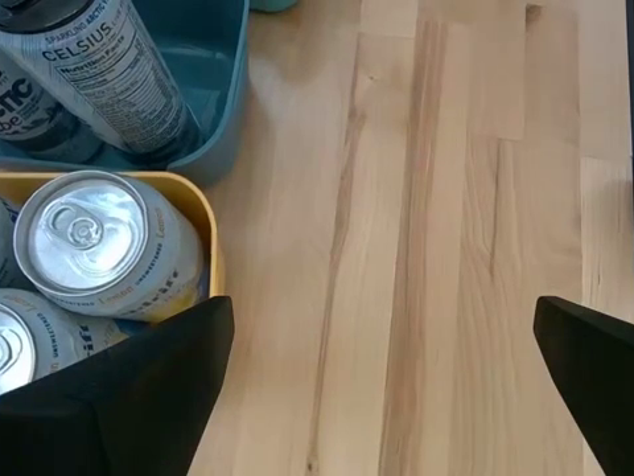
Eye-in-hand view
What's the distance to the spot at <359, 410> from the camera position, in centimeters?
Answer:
About 28.4cm from the camera.
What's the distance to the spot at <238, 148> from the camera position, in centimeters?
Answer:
About 31.7cm from the camera.
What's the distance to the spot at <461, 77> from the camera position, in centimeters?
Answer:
About 34.0cm from the camera.
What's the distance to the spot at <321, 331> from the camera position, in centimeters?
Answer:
About 29.6cm from the camera.
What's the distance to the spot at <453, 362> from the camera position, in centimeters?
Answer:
About 28.9cm from the camera.
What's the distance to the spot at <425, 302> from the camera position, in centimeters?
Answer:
About 29.9cm from the camera.
